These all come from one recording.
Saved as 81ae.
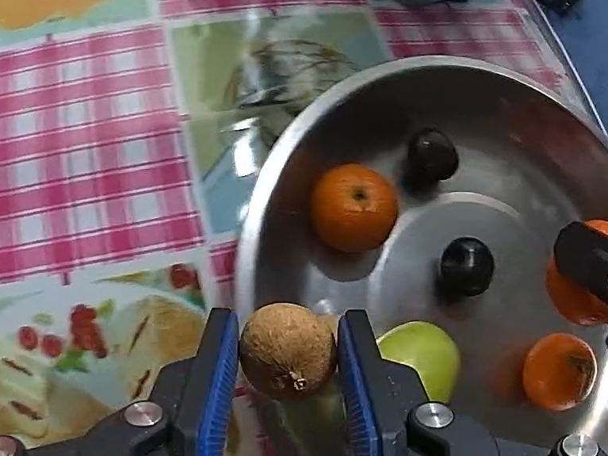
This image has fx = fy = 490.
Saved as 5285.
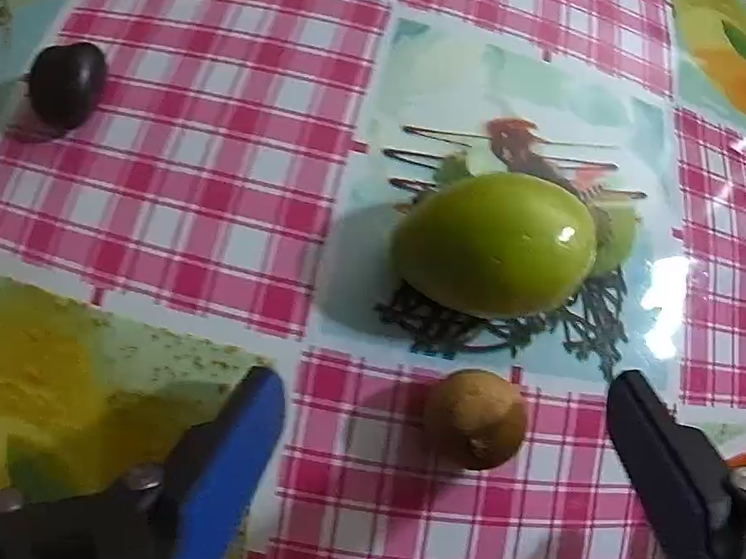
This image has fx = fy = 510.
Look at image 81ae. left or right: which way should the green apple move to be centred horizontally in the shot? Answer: left
